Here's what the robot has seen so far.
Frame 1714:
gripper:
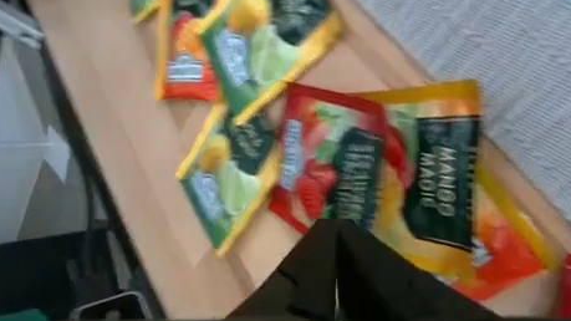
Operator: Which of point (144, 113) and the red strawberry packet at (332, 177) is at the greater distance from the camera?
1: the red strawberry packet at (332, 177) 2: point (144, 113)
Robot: 2
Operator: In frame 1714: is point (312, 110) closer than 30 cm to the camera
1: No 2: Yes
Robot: 2
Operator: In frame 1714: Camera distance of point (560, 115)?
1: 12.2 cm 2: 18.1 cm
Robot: 1
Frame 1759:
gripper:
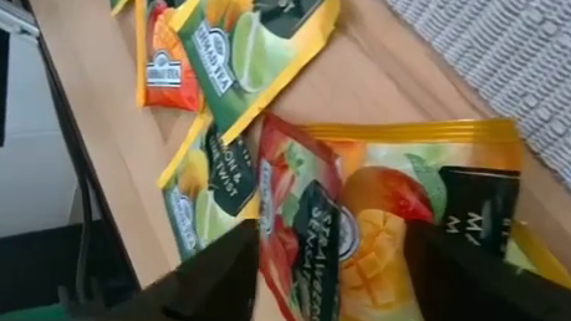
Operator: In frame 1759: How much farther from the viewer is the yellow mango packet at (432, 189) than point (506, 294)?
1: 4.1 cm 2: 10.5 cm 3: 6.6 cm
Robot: 1
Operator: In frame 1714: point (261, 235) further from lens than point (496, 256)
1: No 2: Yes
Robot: 2
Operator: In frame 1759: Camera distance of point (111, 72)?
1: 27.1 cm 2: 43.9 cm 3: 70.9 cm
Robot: 1
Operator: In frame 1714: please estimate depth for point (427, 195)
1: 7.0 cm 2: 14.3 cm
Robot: 2
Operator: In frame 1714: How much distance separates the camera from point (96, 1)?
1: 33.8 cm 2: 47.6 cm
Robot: 1
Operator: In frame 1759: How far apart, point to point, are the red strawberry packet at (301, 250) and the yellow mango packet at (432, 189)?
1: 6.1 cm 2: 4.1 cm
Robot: 2
